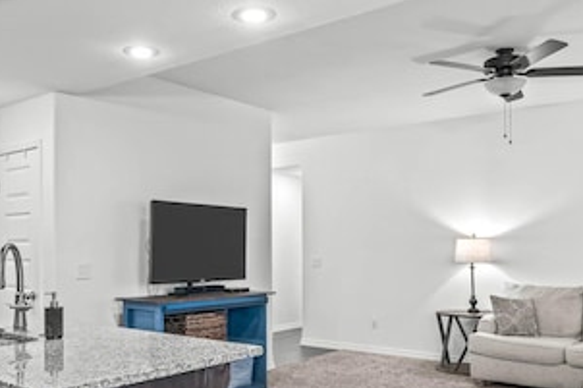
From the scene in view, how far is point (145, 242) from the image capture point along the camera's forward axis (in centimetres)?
483

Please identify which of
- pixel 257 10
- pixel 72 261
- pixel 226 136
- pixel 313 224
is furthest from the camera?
pixel 313 224

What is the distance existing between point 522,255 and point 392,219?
1.51m

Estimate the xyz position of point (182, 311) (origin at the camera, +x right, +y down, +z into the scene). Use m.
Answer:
(-0.86, 0.93, 4.59)

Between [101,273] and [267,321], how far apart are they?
173 centimetres

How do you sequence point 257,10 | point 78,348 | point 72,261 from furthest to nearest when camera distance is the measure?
point 72,261 > point 257,10 > point 78,348

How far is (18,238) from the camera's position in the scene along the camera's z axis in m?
4.51

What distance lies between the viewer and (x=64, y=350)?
207 centimetres

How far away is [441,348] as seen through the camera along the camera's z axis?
6.71 metres

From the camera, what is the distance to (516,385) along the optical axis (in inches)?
211

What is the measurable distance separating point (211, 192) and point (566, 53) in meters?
3.02

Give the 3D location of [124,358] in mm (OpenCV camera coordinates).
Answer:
(-560, 549, 1930)

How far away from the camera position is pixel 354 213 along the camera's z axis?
24.7ft

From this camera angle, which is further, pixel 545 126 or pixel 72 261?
pixel 545 126

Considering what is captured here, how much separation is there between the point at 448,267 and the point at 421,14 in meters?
3.78

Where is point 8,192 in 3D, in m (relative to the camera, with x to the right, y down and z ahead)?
(-2.26, -0.01, 4.64)

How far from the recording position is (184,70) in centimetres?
476

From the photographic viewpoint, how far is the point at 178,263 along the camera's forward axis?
4.93m

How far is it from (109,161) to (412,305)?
396cm

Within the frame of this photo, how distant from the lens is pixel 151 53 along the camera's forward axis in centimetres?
361

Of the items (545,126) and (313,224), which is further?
(313,224)

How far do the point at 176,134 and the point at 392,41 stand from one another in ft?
6.69

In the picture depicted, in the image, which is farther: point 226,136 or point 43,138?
point 226,136
